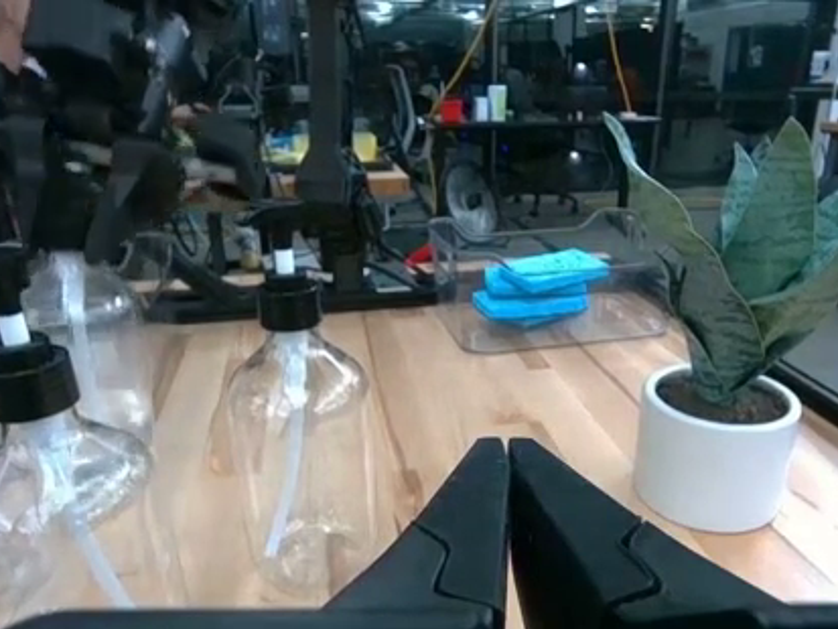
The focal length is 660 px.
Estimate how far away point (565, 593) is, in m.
0.075
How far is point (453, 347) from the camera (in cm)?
67.0
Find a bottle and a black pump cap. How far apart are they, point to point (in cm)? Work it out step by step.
Bottle: pixel (295, 404), depth ≈ 31.1 cm
Black pump cap: pixel (25, 378), depth ≈ 22.8 cm
Difference across the image ≈ 7.5 cm
Depth difference = 31.1 - 22.8 = 8.3 cm
Straight-line distance = sqrt(difference across the image^2 + depth difference^2) = sqrt(7.5^2 + 8.3^2) = 11.2 cm
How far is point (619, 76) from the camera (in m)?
4.362
